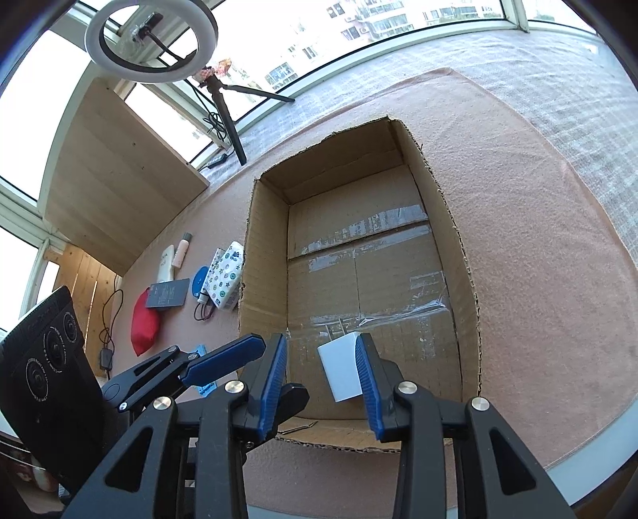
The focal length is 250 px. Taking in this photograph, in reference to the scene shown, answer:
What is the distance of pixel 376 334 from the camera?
0.20 meters

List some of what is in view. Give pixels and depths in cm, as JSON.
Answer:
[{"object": "red pouch", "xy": [146, 321], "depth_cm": 36.1}, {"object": "dark booklet", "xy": [167, 293], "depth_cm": 38.2}]

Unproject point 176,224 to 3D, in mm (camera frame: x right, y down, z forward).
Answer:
(-353, -127, 515)

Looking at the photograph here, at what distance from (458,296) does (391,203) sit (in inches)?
4.81

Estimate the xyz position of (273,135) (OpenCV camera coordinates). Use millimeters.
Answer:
(-93, -280, 425)

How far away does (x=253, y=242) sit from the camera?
23.5cm

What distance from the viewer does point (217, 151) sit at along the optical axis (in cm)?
53.8

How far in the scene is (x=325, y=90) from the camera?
406mm

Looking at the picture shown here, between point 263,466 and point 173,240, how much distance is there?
0.49 metres

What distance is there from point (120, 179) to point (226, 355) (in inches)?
22.87

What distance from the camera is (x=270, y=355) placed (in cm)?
10.0

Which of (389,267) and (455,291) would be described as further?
(389,267)

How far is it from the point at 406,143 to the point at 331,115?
215 mm

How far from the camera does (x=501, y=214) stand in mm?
176

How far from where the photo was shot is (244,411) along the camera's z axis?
2.75 inches

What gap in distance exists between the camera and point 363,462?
16.6 cm

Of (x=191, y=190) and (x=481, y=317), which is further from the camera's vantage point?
(x=191, y=190)

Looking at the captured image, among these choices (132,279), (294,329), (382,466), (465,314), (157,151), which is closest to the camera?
(465,314)
